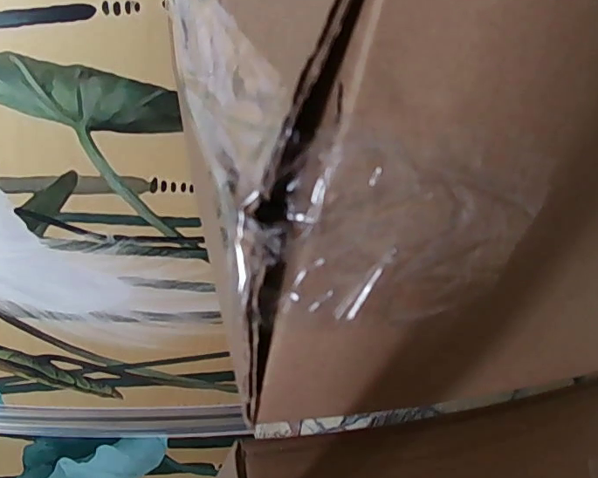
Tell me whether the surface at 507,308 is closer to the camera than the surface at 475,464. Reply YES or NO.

YES.

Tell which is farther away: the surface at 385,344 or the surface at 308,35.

Of the pair the surface at 385,344 and the surface at 308,35, the one farther out is the surface at 385,344.

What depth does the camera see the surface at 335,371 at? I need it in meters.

The distance between the lens and the surface at 335,371 is 0.142 m.

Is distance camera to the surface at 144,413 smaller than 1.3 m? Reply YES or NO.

YES.

